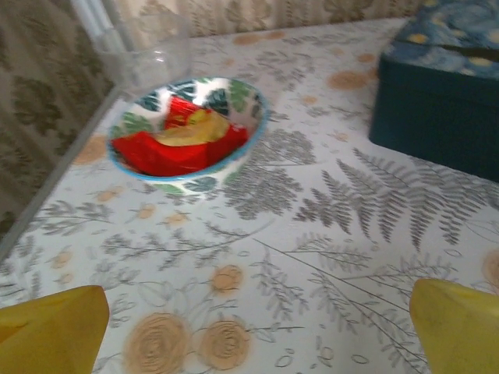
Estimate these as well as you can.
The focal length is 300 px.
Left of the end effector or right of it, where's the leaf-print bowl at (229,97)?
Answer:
left
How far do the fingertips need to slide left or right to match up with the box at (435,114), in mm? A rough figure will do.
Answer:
right 126
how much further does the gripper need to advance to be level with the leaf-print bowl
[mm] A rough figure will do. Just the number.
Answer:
202
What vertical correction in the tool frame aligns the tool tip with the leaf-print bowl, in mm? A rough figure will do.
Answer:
up 28
